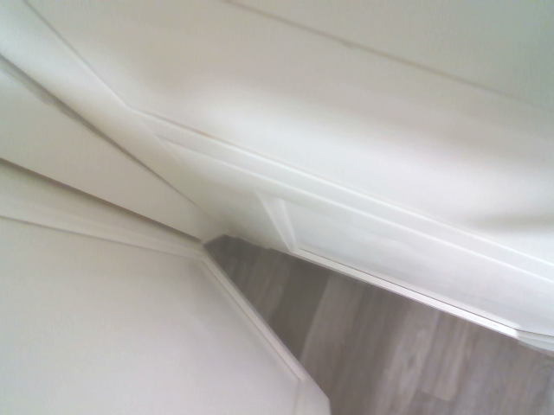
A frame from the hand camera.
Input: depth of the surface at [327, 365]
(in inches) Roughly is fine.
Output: around 33 inches
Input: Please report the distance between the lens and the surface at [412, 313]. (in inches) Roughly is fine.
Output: around 33 inches
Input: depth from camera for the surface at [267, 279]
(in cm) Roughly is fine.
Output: around 86 centimeters
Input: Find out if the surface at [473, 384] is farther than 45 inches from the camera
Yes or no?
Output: no
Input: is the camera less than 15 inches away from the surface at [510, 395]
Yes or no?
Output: no
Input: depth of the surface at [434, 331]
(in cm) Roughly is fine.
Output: around 84 centimeters
